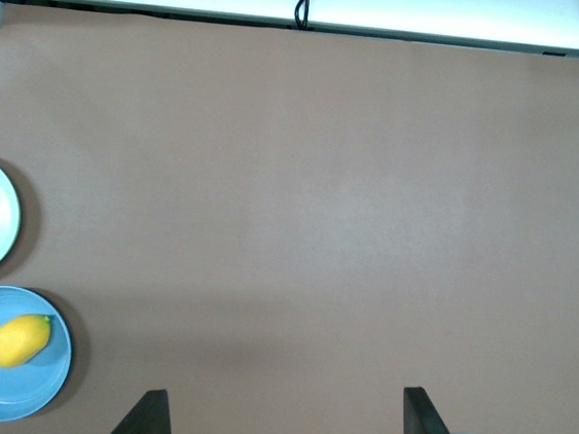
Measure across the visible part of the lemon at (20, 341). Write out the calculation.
Real size: about 5.8 cm
Endpoints: (8, 322), (30, 358)
Size in pixels = sqrt((30 - 8)^2 + (358 - 322)^2) = 42 px
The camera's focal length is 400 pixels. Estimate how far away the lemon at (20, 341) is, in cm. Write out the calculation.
Distance from the camera = focal length * real size / size in pixels = 400 * 5.8 / 42 = 55.2 cm
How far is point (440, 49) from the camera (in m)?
0.618
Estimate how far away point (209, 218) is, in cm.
61.1
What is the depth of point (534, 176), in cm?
61.8
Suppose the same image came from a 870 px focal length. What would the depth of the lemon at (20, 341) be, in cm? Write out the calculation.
Distance from the camera = focal length * real size / size in pixels = 870 * 5.8 / 42 = 120.1 cm
